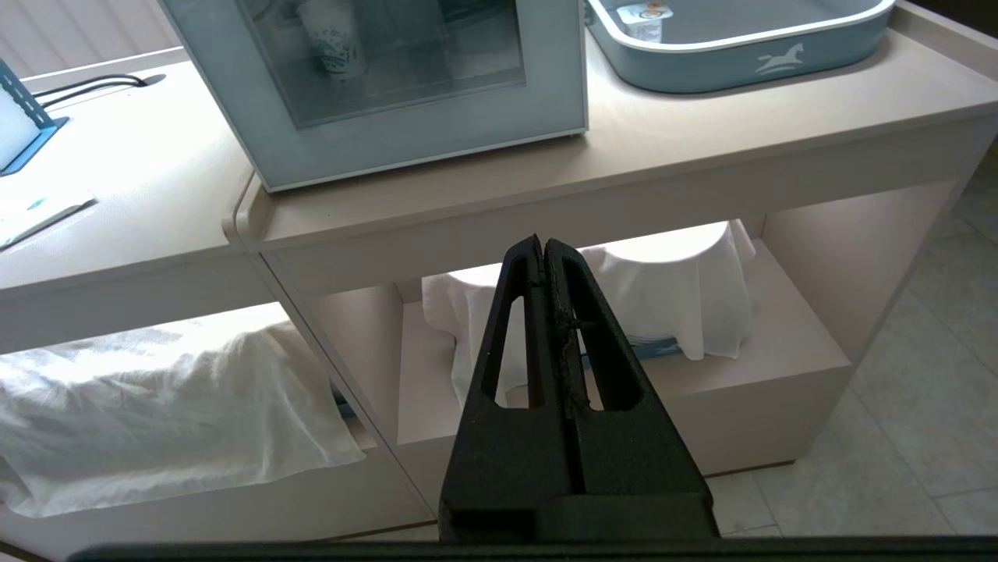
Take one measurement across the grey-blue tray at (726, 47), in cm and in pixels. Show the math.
Physical size ≈ 33.6 cm
Opposite edges: (599, 47), (877, 47)
Size in pixels = 877 - 599 = 278 px
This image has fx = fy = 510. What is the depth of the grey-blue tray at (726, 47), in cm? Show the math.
Depth = focal length * physical size / size in pixels = 510 * 33.6 / 278 = 61.6 cm
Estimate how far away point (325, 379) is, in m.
0.899
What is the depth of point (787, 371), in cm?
87.9
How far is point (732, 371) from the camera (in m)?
0.894
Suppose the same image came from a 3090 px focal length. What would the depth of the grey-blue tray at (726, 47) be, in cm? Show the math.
Depth = focal length * physical size / size in pixels = 3090 * 33.6 / 278 = 373.5 cm
